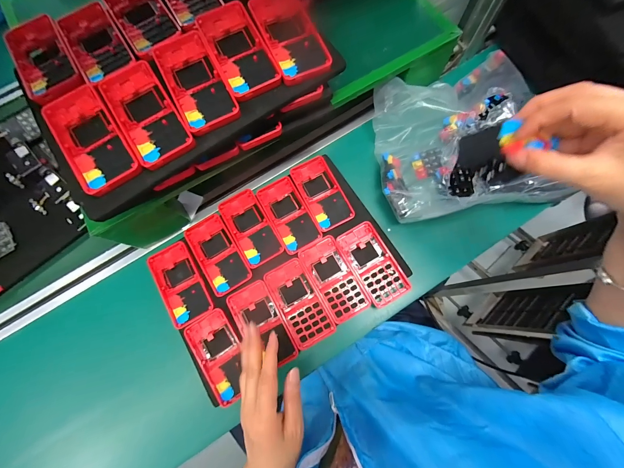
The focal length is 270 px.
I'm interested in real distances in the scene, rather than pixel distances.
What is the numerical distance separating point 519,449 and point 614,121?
10.62 inches

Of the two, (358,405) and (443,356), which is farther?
(443,356)

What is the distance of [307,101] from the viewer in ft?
1.108

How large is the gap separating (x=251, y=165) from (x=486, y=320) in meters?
0.892

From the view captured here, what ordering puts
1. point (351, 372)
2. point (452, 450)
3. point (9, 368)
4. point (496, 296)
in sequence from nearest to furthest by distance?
point (452, 450), point (351, 372), point (9, 368), point (496, 296)

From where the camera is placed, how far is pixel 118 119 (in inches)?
11.89

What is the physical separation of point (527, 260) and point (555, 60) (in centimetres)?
80.8

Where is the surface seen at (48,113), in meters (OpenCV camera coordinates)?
(-0.300, -0.137, 0.305)

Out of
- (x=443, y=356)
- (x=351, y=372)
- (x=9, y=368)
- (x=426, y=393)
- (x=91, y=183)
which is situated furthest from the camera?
(x=9, y=368)

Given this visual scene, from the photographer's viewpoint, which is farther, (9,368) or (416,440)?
(9,368)

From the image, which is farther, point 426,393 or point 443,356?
point 443,356

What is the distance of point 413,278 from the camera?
18.08 inches

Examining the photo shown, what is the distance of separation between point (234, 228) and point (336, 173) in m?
0.193

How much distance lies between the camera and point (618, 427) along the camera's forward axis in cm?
18.6

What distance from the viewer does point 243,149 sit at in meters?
0.354

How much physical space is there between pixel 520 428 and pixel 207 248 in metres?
0.430

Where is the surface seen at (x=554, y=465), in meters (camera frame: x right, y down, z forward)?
(0.184, 0.176, 0.203)

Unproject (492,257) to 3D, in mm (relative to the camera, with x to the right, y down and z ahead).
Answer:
(854, 113, 1264)

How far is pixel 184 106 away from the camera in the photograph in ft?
1.008

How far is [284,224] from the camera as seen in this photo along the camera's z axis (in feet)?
1.401

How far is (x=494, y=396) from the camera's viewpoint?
26.5cm

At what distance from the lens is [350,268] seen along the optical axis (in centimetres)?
40.8
